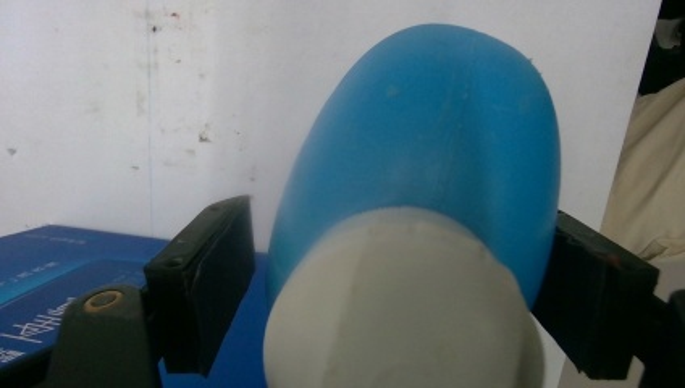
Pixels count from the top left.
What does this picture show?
A smooth, rounded blue object with a pale grey end sits between two black gripper jaws, with a marked white surface behind it and a blue printed item at the left.

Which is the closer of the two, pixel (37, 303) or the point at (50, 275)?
Pixel (37, 303)

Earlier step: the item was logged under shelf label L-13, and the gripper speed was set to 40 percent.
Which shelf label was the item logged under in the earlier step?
The item was logged under shelf label L-13.

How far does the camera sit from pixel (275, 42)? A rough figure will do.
0.22 metres

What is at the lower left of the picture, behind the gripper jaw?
It is a flat, dark blue printed item with white writing on it, like a book or a box.

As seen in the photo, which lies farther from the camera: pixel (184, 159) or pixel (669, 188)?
Pixel (669, 188)

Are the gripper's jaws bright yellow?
No, the gripper's jaws are black.

